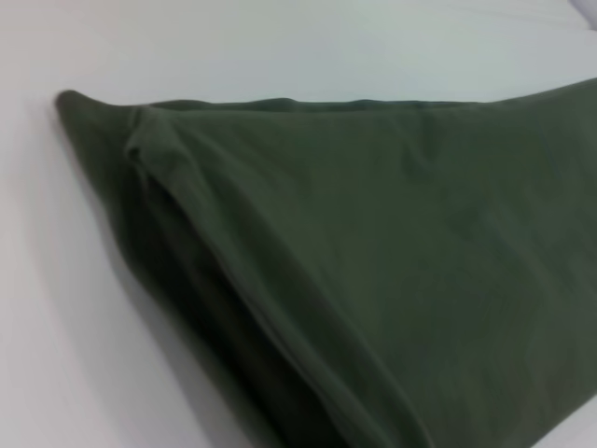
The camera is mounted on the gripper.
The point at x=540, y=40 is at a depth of 682 mm.
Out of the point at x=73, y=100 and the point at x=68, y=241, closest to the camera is the point at x=68, y=241.
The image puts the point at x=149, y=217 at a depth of 252 mm.
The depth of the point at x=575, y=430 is 304 mm.
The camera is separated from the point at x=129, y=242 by 243 mm.
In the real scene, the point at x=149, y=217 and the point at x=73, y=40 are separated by 122 mm, point to point.
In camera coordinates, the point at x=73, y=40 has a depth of 306 mm.
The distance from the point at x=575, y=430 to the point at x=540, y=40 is 522 mm.
